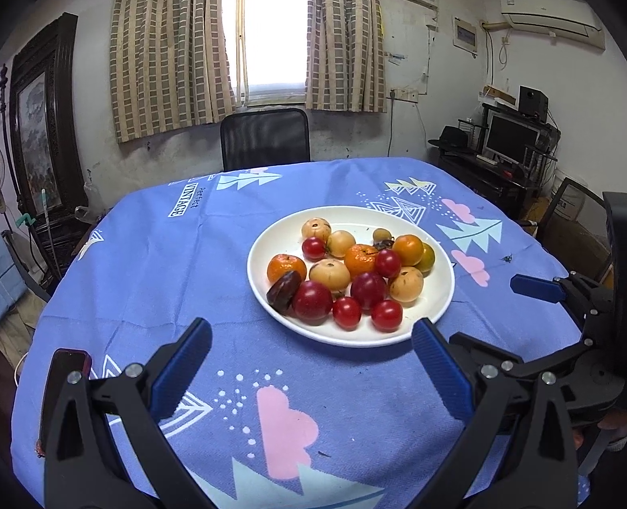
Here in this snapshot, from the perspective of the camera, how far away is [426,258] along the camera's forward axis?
0.286 m

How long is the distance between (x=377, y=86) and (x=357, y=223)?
1.147 m

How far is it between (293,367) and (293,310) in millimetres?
56

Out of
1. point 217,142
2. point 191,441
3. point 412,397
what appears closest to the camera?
point 191,441

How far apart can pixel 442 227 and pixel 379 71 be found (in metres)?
1.141

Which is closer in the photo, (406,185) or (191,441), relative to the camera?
(191,441)

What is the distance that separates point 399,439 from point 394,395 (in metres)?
0.044

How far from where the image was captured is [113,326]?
0.223 meters

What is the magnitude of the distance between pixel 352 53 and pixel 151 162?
4.128 ft

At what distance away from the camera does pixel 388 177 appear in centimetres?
56.9

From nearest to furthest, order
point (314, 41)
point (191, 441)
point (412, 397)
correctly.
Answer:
point (191, 441) < point (412, 397) < point (314, 41)

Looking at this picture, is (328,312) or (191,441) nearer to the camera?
(191,441)

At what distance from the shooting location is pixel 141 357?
20.2 centimetres

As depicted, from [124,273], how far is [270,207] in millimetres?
295

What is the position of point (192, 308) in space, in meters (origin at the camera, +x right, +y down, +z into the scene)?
(-0.145, 0.066, 0.266)

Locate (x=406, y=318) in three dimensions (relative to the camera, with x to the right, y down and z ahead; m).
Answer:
(0.102, 0.070, 0.251)

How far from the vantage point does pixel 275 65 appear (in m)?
1.034

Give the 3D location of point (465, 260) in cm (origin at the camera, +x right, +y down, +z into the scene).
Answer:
(24.1, 1.0, 33.9)

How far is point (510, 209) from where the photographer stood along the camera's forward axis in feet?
3.387

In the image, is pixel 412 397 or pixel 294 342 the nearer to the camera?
pixel 412 397

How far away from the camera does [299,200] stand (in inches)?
19.05

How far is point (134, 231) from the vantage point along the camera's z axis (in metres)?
0.394

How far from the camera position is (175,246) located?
1.187 ft
